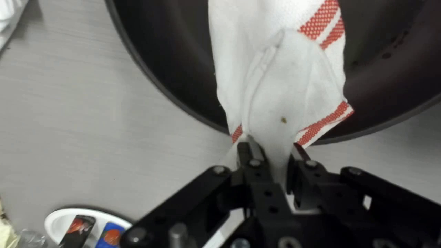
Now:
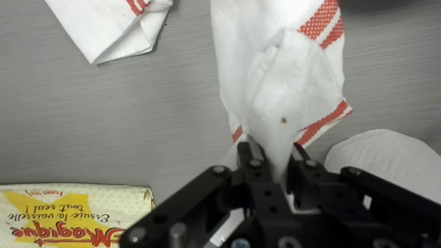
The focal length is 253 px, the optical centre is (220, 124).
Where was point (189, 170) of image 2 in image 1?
[30, 184]
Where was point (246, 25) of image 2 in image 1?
moved
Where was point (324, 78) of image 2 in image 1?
moved
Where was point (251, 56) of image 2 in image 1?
moved
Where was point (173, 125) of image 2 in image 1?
[10, 140]
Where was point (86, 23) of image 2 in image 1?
out of view
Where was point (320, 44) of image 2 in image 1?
moved
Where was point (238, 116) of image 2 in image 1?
moved
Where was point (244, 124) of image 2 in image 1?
moved
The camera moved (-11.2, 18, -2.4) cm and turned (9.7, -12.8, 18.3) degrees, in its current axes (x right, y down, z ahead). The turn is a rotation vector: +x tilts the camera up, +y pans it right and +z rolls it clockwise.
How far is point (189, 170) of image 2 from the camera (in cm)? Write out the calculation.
Same point in image 1: (30, 184)
Lens distortion: small
With the camera's turn undone = (30, 184) rotated by (-9.7, 12.8, -18.3) degrees = (128, 267)
Disparity in y = 267 - 170 = 97 px
Pixels from centre = 267 - 124 = 143 px
Depth = (focal length · move down - pixels from centre · move ahead) / disparity = (253 · 18 - 143 · (-2.4)) / 97 = (4554 - (-343.2)) / 97 = 4897.2 / 97 = 50.5 cm
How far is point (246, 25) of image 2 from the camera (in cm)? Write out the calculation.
Same point in image 1: it moved, so can't triangulate
Estimated depth ≈ 14.4 cm
